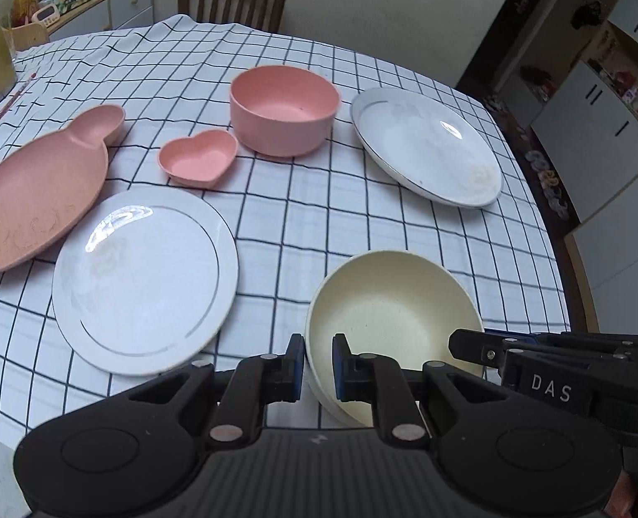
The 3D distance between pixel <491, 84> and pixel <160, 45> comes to 3075 millimeters.
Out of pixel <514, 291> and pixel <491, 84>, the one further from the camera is pixel <491, 84>.
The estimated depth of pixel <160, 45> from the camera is 383 millimeters.
